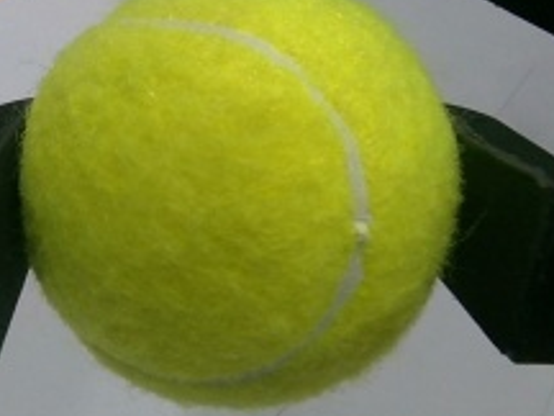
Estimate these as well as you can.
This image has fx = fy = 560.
does the yellow tennis ball at pixel (237, 188) sit further than 1 in away from the lens
Yes.

Checking: how far is the spot at pixel (285, 199) from the spot at pixel (16, 193)?
1.9 in.

From the camera's point of view, is the spot at pixel (498, 114) or the spot at pixel (232, 260) farther away?
The spot at pixel (498, 114).

Who's farther from the camera here, the spot at pixel (285, 199) or the spot at pixel (475, 329)?
The spot at pixel (475, 329).

Find the distance between the yellow tennis ball at pixel (237, 188) and the spot at pixel (219, 178).
0.1 in.

2 in — is the spot at pixel (16, 193) closer than that to the camera?
No.

Does the spot at pixel (219, 178) or the spot at pixel (524, 337) sit farther from the camera?
The spot at pixel (524, 337).

